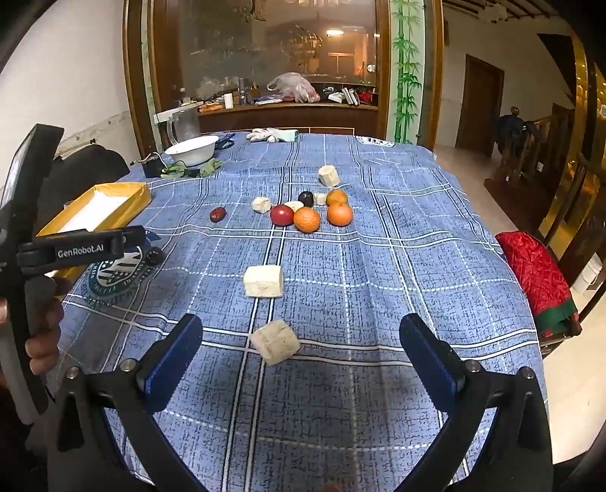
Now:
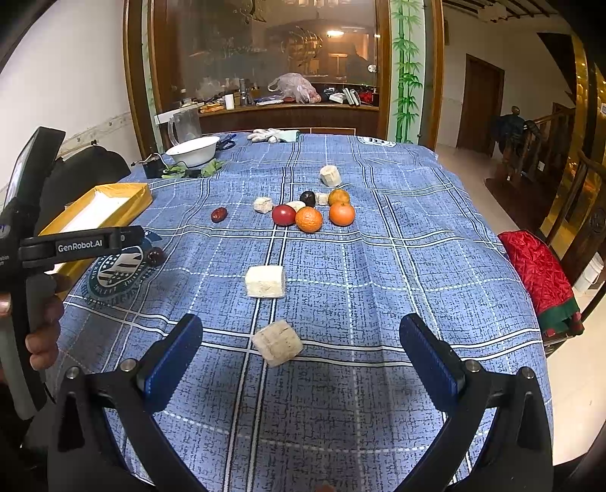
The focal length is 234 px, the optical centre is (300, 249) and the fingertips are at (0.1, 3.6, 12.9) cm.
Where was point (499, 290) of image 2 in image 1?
[495, 290]
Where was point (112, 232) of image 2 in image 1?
[114, 237]
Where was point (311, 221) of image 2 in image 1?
[309, 221]
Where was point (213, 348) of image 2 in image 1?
[212, 347]
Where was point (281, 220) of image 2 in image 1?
[279, 220]
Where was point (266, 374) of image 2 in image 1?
[264, 373]
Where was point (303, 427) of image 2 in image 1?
[300, 425]
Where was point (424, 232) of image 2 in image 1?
[421, 233]
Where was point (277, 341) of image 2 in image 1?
[275, 340]
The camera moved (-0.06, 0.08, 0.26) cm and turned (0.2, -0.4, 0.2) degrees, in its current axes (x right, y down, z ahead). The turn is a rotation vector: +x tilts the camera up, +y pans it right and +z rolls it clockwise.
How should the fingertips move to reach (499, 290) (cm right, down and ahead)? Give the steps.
Match in image 1: (495, 290)
Lens distortion: too large to triangulate
Depth by eye: about 18.2 cm
Right of the camera: about 21.6 cm
Down from the camera: about 4.4 cm
From the fingertips = (right, down, depth) - fingertips = (21.6, 4.4, 18.2) - (0.1, 3.6, 12.9) = (21.5, 0.8, 5.3) cm
Is that point where the fingertips would close? no
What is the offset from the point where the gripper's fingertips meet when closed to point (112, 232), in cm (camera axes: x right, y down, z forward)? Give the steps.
Match in image 1: (114, 237)
Lens distortion: too large to triangulate
Depth by eye: about 12.6 cm
Right of the camera: about -13.3 cm
Down from the camera: about -1.2 cm
From the fingertips = (right, down, depth) - fingertips = (-13.3, -1.2, 12.6) - (0.1, 3.6, 12.9) = (-13.4, -4.8, -0.3) cm
Is that point where the fingertips would close? no
